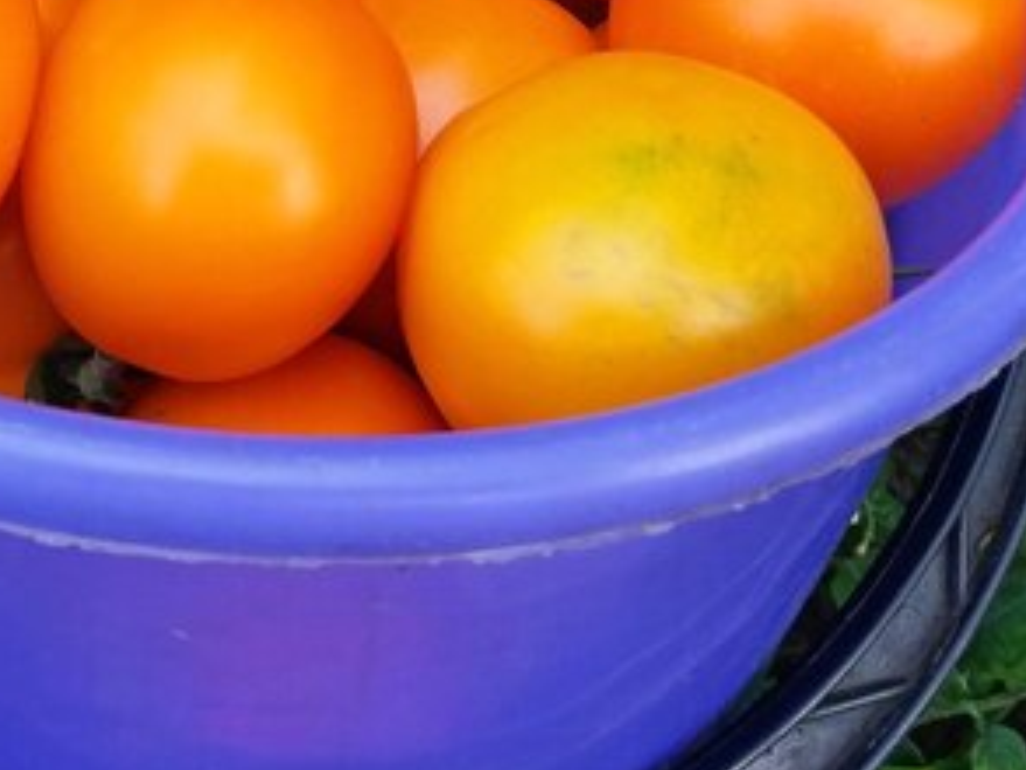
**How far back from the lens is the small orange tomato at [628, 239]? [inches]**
About 20.1 inches.

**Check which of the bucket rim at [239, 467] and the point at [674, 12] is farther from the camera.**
The point at [674, 12] is deeper.

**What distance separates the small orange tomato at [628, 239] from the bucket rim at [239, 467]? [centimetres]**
About 8.0 centimetres.

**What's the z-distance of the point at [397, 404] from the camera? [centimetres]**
Looks like 54.9 centimetres.

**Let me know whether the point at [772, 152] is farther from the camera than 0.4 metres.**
yes

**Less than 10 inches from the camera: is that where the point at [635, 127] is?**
no

